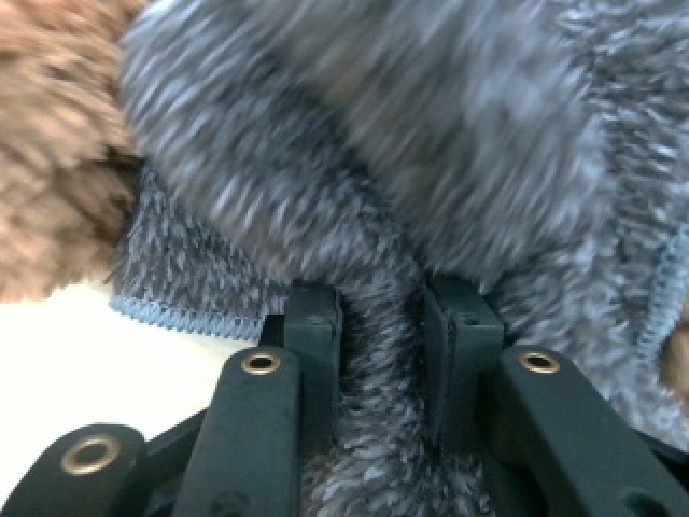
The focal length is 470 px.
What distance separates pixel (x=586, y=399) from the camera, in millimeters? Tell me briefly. The depth of pixel (x=586, y=399) is 63 mm.
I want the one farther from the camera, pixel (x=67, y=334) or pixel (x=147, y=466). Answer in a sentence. Of the two, pixel (x=67, y=334) and pixel (x=147, y=466), the farther is pixel (x=67, y=334).
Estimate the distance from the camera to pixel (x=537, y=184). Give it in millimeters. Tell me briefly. In camera coordinates, pixel (x=537, y=184) has a depth of 83 mm.
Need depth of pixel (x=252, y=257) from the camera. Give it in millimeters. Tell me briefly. The distance between the lens and pixel (x=252, y=257) is 94 mm.
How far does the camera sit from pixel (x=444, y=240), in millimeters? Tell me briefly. Pixel (x=444, y=240) is at a depth of 88 mm.
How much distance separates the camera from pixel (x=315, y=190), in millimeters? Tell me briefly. By my estimate, pixel (x=315, y=190) is 86 mm from the camera.
